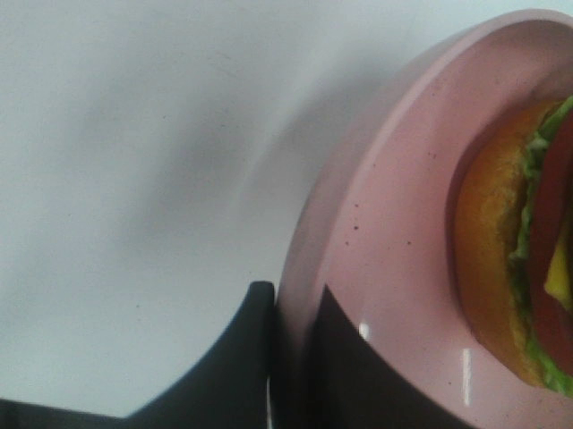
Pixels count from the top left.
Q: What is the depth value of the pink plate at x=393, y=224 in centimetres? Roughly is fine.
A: The pink plate at x=393, y=224 sits 14cm from the camera.
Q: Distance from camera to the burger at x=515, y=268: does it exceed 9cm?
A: Yep.
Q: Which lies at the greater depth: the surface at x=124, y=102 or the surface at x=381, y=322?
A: Of the surface at x=124, y=102 and the surface at x=381, y=322, the one with the larger depth is the surface at x=124, y=102.
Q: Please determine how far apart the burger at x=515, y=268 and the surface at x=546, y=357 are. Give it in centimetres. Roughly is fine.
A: The estimated distance from the surface at x=546, y=357 to the burger at x=515, y=268 is 3cm.
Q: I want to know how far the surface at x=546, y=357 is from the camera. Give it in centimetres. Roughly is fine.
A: Measured from the camera, the surface at x=546, y=357 is 13cm away.
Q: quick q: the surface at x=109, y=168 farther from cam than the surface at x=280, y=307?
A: Yep.
